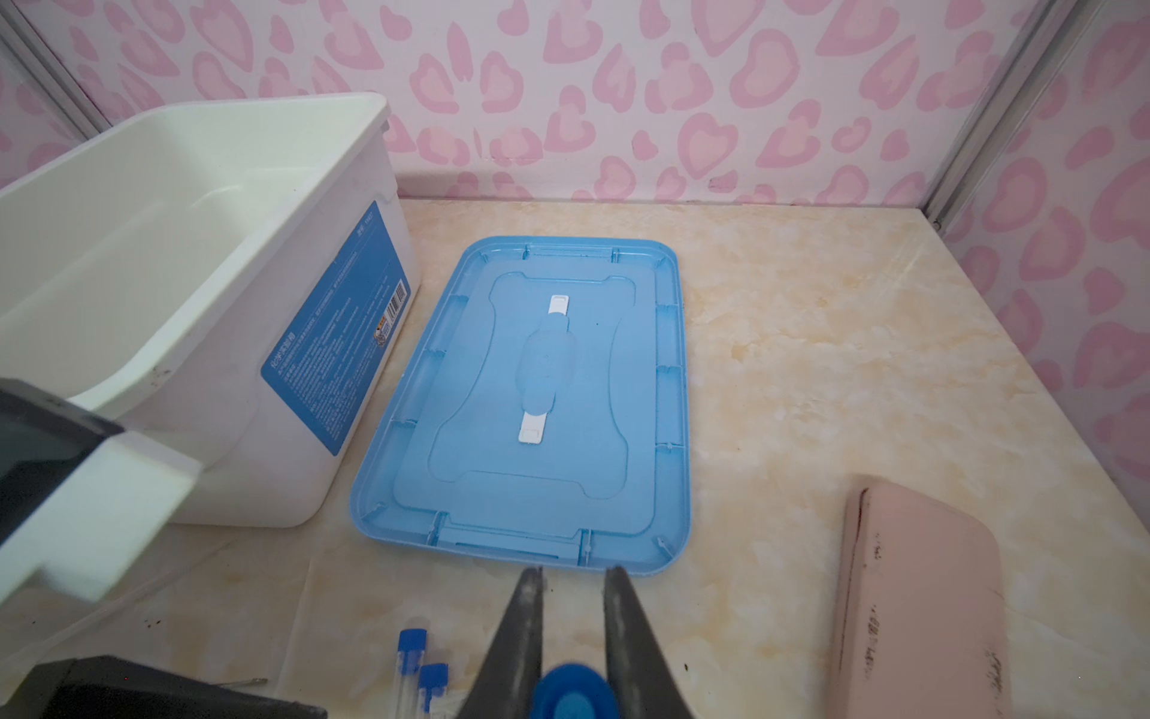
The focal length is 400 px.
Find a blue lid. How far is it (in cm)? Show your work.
Pixel: (533, 435)
Edges: (400, 382), (687, 412)
Span in the image = √((687 - 400)² + (412 - 382)²) = 289 px
Physical span ≈ 25.1 cm
Depth = focal length × physical span / span in the image = 400 × 25.1 / 289 = 34.7 cm
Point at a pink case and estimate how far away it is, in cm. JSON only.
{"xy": [916, 660], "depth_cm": 20.3}
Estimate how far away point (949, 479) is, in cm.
28.9
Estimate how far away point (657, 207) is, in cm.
53.1
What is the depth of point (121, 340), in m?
0.331
